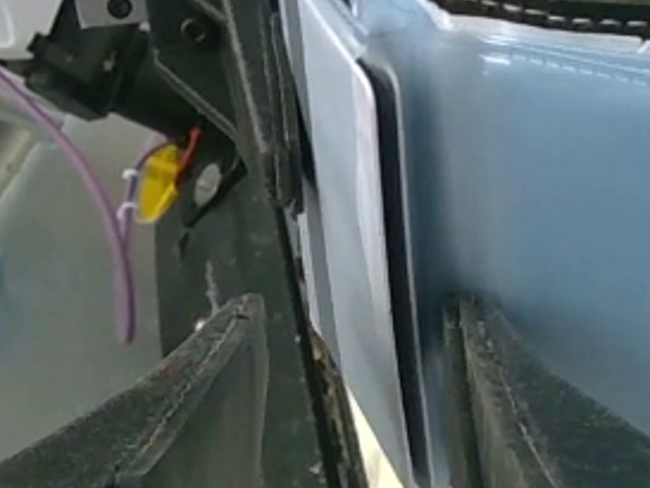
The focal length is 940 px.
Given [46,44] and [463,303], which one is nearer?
[463,303]

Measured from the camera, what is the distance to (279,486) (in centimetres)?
45.4

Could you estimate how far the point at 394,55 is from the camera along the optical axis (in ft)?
0.39

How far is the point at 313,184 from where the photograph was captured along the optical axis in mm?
165

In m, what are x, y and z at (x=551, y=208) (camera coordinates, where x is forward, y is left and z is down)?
(0.125, -0.031, -0.005)

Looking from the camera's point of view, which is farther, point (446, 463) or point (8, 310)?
point (8, 310)

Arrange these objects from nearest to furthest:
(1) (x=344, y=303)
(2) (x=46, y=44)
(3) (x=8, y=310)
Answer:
(1) (x=344, y=303) → (2) (x=46, y=44) → (3) (x=8, y=310)

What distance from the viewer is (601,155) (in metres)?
0.12

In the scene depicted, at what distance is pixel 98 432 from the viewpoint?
95 millimetres

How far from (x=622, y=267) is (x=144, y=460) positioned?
7.2cm

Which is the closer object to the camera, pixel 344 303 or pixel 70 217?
pixel 344 303

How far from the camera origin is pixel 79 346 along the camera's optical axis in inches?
28.50

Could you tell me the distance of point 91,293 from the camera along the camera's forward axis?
2.434 ft

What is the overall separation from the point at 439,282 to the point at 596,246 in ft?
0.08

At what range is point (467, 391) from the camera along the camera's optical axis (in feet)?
0.38

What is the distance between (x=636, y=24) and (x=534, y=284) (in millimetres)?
42

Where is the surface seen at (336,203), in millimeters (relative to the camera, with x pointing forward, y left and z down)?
(150, -2, -7)

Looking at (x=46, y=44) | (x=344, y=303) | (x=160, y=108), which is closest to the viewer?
(x=344, y=303)

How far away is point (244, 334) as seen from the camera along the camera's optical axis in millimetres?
127

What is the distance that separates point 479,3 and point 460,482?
6.3cm

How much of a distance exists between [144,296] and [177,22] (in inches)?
18.00

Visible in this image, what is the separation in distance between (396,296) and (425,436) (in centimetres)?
2.7

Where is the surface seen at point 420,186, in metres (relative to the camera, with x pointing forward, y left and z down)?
(0.129, -0.013, -0.008)
